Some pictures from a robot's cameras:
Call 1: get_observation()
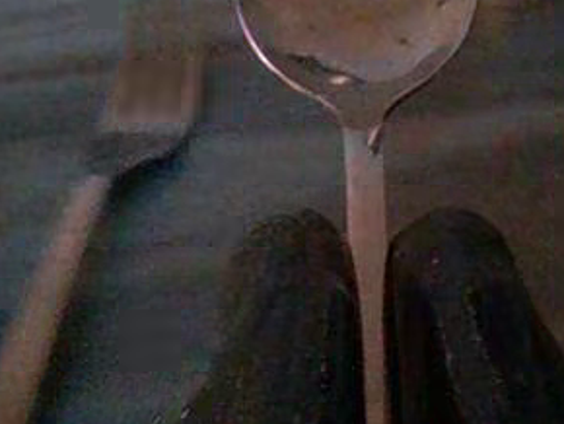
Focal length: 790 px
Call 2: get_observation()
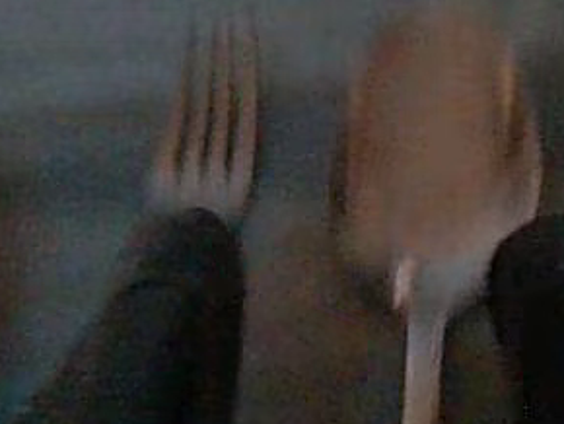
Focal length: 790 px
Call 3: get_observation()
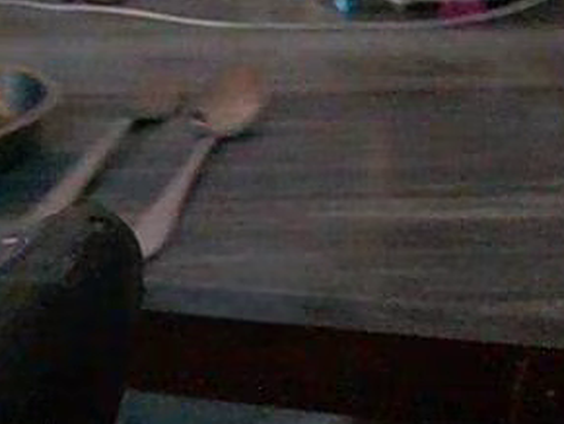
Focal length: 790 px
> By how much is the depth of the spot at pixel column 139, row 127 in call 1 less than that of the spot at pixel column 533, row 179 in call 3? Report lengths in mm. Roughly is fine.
181 mm.
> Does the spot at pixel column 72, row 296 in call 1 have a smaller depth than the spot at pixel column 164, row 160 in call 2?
Yep.
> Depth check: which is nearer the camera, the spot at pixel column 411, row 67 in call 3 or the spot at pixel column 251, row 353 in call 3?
The spot at pixel column 251, row 353 in call 3.
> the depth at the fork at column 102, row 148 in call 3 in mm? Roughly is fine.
Approx. 395 mm.
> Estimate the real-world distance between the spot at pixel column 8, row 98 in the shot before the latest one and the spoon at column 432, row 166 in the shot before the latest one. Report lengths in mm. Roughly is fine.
Approx. 109 mm.
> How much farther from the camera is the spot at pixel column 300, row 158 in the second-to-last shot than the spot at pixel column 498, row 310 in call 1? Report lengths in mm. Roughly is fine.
79 mm.
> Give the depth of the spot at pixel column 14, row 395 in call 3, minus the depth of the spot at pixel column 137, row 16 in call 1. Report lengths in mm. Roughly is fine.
-136 mm.
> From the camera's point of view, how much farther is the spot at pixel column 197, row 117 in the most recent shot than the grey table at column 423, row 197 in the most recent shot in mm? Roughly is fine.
Approx. 89 mm.
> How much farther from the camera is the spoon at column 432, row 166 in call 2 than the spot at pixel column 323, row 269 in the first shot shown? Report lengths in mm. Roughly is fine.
59 mm.
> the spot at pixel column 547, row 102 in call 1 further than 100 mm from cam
Yep.
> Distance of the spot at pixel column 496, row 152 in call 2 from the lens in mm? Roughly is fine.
Approx. 140 mm.
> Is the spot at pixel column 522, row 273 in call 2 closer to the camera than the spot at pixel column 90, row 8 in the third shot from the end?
Yep.
